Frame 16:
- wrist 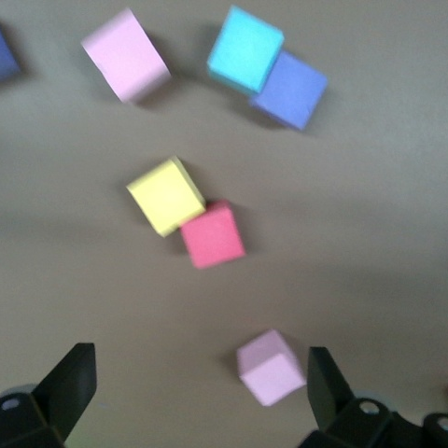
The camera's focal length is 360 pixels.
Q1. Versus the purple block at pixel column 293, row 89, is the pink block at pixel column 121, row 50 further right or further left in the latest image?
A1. left

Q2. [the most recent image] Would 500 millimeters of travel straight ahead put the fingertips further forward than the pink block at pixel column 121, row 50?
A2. yes

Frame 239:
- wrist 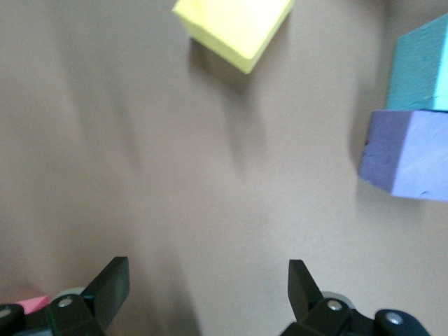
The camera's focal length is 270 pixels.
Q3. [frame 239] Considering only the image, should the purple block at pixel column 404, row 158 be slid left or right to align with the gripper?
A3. left

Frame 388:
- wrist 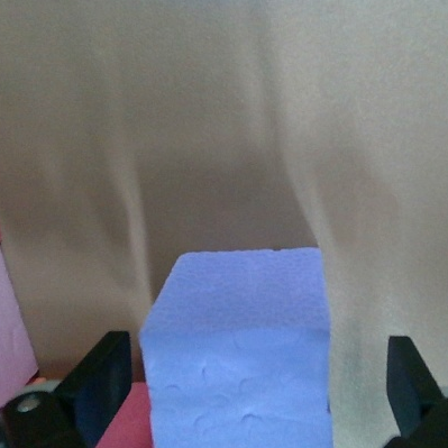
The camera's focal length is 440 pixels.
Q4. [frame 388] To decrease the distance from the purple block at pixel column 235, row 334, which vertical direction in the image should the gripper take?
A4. up

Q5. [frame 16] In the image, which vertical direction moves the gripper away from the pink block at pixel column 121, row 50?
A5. down

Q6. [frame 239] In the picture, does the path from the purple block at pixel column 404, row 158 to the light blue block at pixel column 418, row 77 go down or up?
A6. up

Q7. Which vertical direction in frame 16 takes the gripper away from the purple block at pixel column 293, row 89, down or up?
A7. down

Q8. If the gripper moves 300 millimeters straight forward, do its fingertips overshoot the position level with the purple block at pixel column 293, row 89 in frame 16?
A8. yes

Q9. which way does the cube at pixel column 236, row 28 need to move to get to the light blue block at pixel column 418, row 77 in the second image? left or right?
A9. right

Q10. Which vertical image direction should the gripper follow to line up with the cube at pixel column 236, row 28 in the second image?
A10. up

